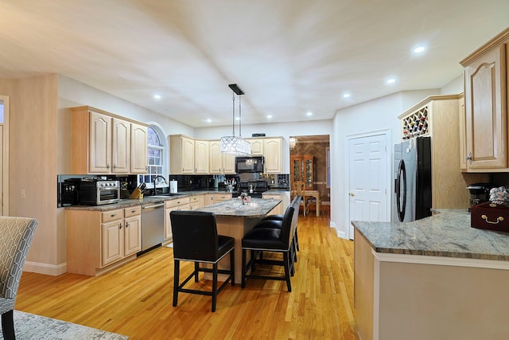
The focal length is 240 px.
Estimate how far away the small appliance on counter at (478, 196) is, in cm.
235.0
